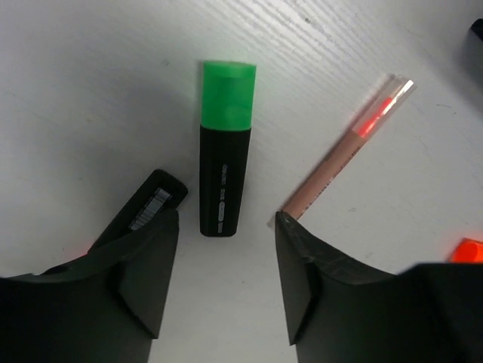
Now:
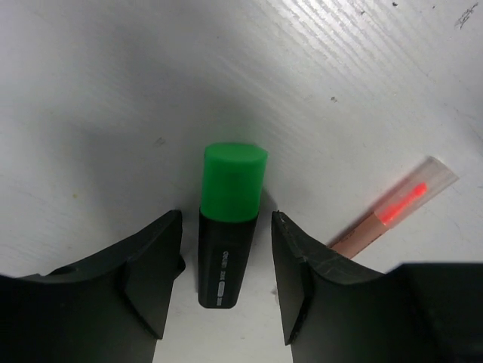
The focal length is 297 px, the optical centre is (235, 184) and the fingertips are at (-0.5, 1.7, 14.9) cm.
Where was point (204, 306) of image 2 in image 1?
[206, 235]
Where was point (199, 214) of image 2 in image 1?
[200, 130]
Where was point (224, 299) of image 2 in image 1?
[225, 224]
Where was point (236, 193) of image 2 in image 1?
[232, 99]
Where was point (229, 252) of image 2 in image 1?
[228, 165]
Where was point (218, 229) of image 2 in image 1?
[217, 138]
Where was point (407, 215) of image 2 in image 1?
[379, 126]
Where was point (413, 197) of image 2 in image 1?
[383, 111]
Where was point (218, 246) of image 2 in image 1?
[217, 157]
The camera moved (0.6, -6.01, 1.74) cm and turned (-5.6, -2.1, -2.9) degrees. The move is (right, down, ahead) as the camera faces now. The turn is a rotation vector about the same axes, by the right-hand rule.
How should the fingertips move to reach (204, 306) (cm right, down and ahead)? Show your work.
Match in image 1: (206, 235)
Lens distortion: small
With the camera's turn undone = (206, 235) rotated by (5.6, 2.1, 2.9) degrees = (215, 204)
Shift in y = 204 − 306 = -102 px
Pixels from centre = 204 − 184 = 20 px
Depth = (focal length × move down − pixels from centre × move ahead) ÷ shift = (297 × (-6.01) − 20 × 1.74) ÷ (-102) = (-1784.97 − 34.8) ÷ (-102) = -1819.77 ÷ (-102) = 17.8 cm
Right of the camera = (x − centre x) × depth ÷ focal length = (204 − 235) × 17.8 ÷ 297 = -1.9 cm
Down from the camera = (y − centre y) × depth ÷ focal length = (306 − 184) × 17.8 ÷ 297 = 7.3 cm
From the fingertips = (right, down, depth) − fingertips = (-1.9, 7.3, 17.8) − (-0.5, 1.7, 14.9) = (-1.4, 5.6, 2.9) cm
Between the fingers? no
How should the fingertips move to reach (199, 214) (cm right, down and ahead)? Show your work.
Match in image 1: (200, 130)
Lens distortion: small
With the camera's turn undone = (200, 130) rotated by (5.6, 2.1, 2.9) degrees = (214, 98)
Shift in y = 98 − 214 = -116 px
Pixels from centre = 98 − 184 = -86 px
Depth = (focal length × move down − pixels from centre × move ahead) ÷ shift = (297 × (-6.01) − (-86) × 1.74) ÷ (-116) = (-1784.97 − (-149.64)) ÷ (-116) = -1635.33 ÷ (-116) = 14.1 cm
Right of the camera = (x − centre x) × depth ÷ focal length = (199 − 235) × 14.1 ÷ 297 = -1.7 cm
Down from the camera = (y − centre y) × depth ÷ focal length = (214 − 184) × 14.1 ÷ 297 = 1.4 cm
From the fingertips = (right, down, depth) − fingertips = (-1.7, 1.4, 14.1) − (-0.5, 1.7, 14.9) = (-1.2, -0.3, -0.8) cm
Between the fingers? yes
